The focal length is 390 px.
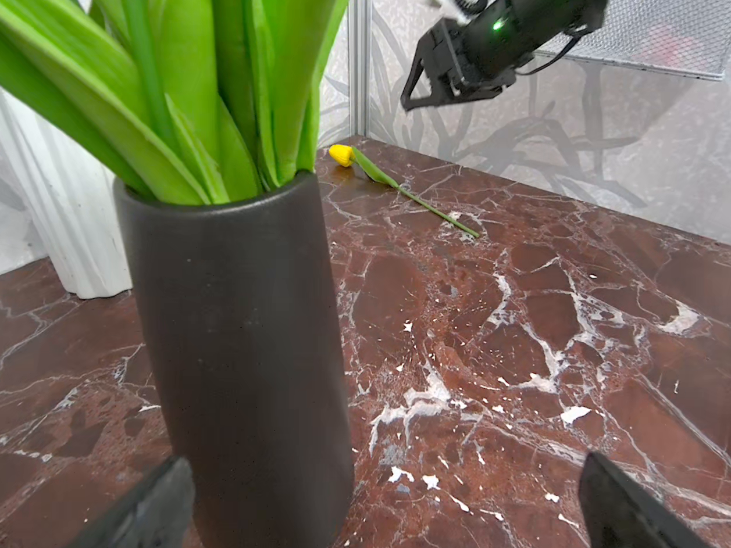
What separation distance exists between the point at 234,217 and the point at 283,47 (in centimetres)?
4.9

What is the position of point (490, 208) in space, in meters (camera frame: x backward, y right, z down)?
(-0.589, 0.194, -0.095)

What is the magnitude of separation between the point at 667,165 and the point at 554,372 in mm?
438

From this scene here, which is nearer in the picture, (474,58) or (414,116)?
(474,58)

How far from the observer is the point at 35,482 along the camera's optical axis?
280 mm

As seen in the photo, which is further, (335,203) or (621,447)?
(335,203)

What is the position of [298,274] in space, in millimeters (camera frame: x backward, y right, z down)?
(-145, -24, 0)

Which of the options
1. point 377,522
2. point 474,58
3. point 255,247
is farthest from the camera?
point 474,58

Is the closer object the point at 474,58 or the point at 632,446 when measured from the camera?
the point at 632,446

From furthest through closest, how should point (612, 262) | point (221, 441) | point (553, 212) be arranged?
point (553, 212), point (612, 262), point (221, 441)

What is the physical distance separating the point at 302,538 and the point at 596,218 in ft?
1.83

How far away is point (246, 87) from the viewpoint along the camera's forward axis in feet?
0.40

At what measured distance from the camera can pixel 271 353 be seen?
5.91 inches

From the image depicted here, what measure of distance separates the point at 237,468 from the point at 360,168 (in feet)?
1.90

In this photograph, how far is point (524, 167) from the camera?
704mm

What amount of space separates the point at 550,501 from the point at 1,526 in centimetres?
34.8

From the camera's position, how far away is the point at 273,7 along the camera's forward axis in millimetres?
109

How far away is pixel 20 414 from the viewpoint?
0.32m

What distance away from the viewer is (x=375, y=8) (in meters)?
0.75

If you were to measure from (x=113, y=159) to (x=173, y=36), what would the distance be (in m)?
0.04

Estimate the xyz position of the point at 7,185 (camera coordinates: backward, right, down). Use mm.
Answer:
(-463, -406, -96)

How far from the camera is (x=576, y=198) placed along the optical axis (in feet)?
2.20

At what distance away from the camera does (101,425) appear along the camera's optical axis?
31.1cm
